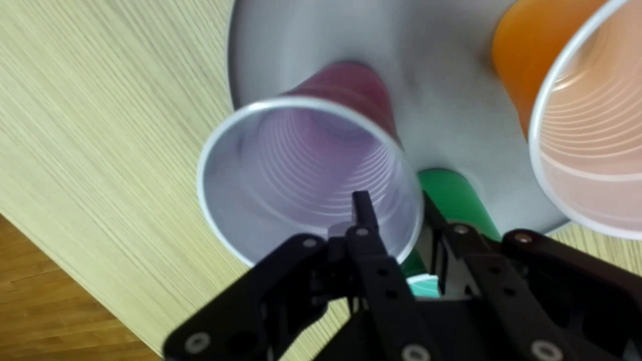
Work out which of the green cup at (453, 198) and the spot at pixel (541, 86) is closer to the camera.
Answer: the spot at pixel (541, 86)
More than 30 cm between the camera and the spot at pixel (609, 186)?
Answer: no
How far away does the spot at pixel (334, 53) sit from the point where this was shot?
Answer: 23 cm
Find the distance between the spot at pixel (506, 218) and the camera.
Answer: 27 cm
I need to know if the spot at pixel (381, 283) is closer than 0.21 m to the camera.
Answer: yes
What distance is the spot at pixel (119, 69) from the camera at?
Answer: 27 cm
